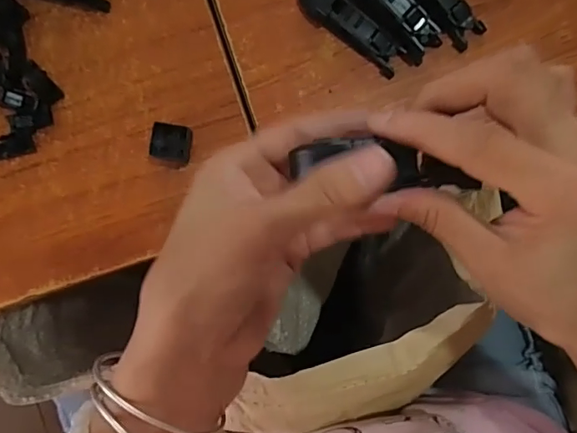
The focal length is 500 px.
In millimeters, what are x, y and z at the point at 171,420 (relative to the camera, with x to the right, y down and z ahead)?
(-44, 77, 190)

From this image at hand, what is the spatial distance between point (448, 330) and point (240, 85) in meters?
0.19

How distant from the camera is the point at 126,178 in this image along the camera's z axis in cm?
30.2

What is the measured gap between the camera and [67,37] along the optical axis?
30.2 cm

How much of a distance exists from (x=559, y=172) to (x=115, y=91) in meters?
0.24

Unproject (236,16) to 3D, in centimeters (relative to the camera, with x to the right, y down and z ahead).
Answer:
(-3.0, -11.8, 29.9)

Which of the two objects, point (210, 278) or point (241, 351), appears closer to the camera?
point (210, 278)

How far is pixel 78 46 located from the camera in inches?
11.88

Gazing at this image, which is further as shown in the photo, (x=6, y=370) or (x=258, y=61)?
(x=6, y=370)

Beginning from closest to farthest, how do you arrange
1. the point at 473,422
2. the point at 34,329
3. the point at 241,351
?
the point at 241,351
the point at 473,422
the point at 34,329

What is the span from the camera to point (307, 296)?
389 millimetres

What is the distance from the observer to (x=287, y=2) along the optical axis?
0.983ft

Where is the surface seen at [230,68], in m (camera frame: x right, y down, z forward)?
(-0.033, -0.087, 0.299)

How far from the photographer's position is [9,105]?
0.967 feet

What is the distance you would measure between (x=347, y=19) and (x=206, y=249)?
0.18 meters

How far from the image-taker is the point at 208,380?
0.635ft

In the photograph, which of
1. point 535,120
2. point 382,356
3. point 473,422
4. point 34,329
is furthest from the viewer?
point 34,329

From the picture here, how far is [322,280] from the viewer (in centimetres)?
40.2

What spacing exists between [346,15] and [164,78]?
4.43 inches

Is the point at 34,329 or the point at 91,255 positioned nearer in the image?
the point at 91,255

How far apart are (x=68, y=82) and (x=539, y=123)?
0.839ft

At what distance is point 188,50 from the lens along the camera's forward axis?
0.30 meters

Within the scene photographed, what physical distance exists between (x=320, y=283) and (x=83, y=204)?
188 mm
